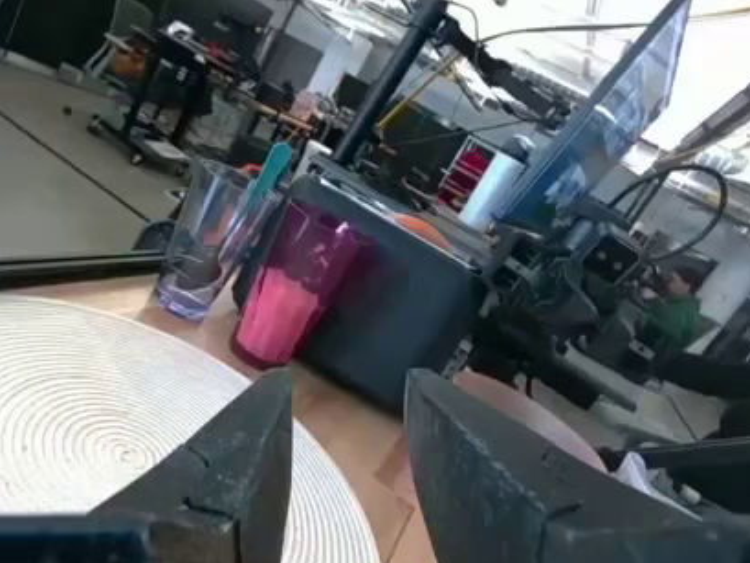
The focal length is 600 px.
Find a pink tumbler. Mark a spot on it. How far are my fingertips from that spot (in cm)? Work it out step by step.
Where the fingertips would meet: at (352, 393), depth: about 11.0 cm
Pink tumbler: at (318, 244), depth: about 56.9 cm
Forward = object depth - fingertip depth = 56.9 - 11.0 = 45.9 cm
Right of the fingertips: about 1.0 cm
Down from the fingertips: about -6.2 cm
Straight-line distance = sqrt(forward^2 + right^2 + down^2) = sqrt(45.9^2 + 1.0^2 + (-6.2)^2) = 46.3 cm
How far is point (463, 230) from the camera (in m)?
1.319
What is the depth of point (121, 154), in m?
4.340
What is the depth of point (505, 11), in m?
4.291
